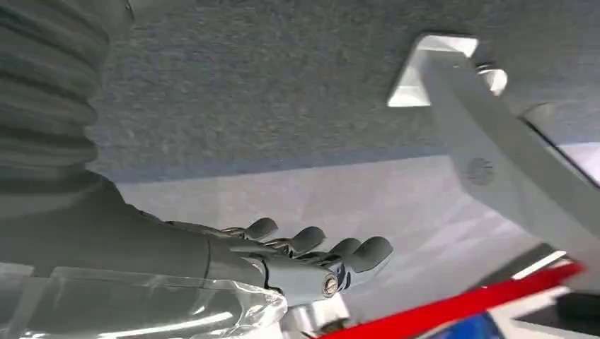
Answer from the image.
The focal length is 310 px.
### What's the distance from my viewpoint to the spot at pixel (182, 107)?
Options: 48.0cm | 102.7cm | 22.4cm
102.7cm

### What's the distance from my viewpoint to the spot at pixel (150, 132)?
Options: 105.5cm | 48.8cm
105.5cm

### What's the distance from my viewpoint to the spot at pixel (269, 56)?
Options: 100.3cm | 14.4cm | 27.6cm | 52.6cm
100.3cm

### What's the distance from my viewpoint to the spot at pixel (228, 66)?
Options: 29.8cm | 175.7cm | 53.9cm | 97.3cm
97.3cm

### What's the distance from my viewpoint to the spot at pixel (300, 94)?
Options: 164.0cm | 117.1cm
117.1cm

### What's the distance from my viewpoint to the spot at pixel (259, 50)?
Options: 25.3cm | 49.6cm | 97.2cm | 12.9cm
97.2cm

